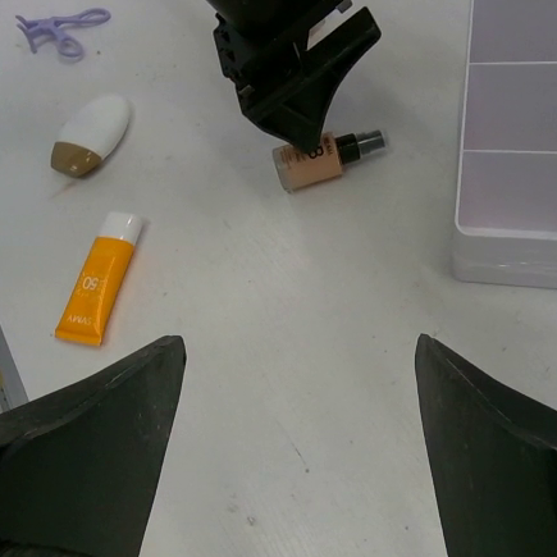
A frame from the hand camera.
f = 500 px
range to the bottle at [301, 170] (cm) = 41
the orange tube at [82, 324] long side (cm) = 12
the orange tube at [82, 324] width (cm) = 3
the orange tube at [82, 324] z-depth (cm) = 40
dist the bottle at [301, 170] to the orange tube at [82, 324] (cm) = 21
